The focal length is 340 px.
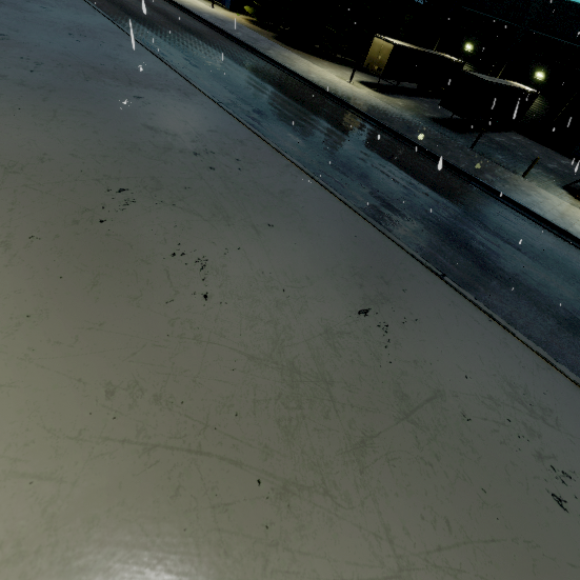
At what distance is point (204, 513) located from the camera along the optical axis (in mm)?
875

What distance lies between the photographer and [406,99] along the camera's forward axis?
30822mm

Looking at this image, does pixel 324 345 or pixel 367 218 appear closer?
pixel 324 345

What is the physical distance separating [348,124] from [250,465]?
21734 mm

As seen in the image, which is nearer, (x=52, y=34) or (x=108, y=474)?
(x=108, y=474)

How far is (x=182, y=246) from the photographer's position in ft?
5.11

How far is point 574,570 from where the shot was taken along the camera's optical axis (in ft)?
3.51

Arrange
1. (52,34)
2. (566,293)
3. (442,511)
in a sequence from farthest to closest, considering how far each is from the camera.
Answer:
(566,293), (52,34), (442,511)

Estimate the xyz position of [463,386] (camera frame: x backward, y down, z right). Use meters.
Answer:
(-1.47, 0.41, 0.74)

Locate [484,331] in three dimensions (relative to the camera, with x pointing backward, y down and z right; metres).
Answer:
(-1.80, 0.21, 1.01)

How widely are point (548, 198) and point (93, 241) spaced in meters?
24.6

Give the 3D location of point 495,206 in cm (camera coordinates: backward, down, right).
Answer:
(-1680, -411, 1005)

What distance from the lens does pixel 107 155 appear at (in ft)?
6.29

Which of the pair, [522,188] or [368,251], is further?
[522,188]

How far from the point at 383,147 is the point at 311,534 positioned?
2013cm

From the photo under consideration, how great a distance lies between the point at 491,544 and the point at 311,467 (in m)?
0.58

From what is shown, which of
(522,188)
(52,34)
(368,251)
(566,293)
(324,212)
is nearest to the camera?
(368,251)

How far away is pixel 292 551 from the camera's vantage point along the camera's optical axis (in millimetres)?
878

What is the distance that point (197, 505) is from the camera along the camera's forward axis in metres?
0.88

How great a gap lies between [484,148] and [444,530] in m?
30.0

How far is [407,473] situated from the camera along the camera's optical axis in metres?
1.12

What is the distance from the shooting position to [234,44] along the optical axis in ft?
88.6

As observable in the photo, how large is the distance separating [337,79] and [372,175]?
17.3 meters
